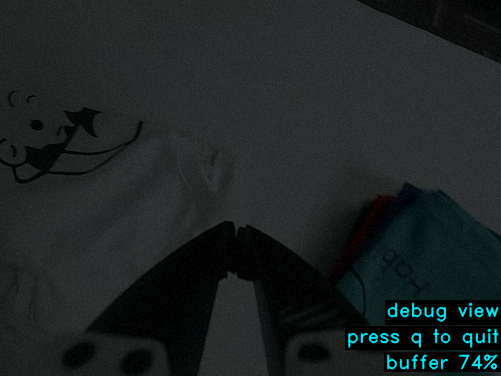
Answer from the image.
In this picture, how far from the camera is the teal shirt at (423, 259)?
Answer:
The distance between the lens and the teal shirt at (423, 259) is 11.1 inches.
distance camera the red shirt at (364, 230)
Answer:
The distance between the camera and the red shirt at (364, 230) comes out to 12.4 inches.
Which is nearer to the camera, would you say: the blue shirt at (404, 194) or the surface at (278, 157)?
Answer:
Of the blue shirt at (404, 194) and the surface at (278, 157), nearest the camera position is the blue shirt at (404, 194).
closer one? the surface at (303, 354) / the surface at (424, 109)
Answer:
Of the surface at (424, 109) and the surface at (303, 354), the one nearer the lens is the surface at (303, 354).
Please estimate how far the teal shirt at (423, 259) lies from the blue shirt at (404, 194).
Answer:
As the crow flies, the teal shirt at (423, 259) to the blue shirt at (404, 194) is 2.1 inches.
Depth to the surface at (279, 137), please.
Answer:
The camera is separated from the surface at (279, 137) by 13.8 inches.
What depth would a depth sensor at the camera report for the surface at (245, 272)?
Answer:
From the lens, the surface at (245, 272) is about 5.1 inches away.
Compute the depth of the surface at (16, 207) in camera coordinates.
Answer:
The camera sees the surface at (16, 207) at a depth of 11.8 inches.
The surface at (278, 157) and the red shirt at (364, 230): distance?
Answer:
The direct distance between the surface at (278, 157) and the red shirt at (364, 230) works out to 4.2 inches.
